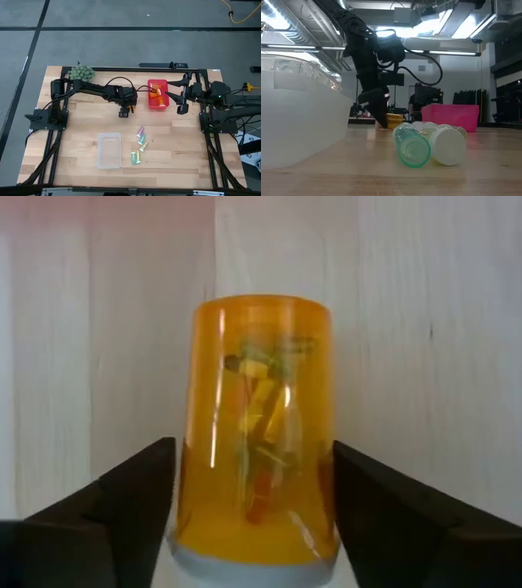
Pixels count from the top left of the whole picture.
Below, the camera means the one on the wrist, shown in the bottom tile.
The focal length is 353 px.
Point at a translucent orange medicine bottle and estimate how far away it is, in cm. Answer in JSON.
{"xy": [259, 414], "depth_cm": 9.0}
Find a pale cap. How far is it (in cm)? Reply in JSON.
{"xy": [256, 571], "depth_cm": 8.6}
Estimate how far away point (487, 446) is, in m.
0.112
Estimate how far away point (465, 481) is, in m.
0.113
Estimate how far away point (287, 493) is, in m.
0.088
